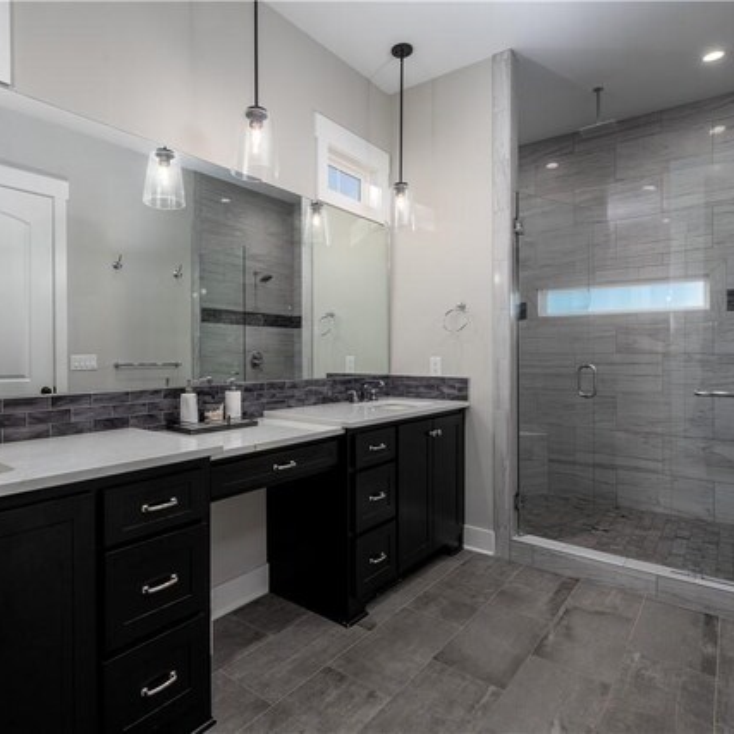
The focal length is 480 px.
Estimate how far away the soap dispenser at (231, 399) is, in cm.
222.3
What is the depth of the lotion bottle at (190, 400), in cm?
205.7
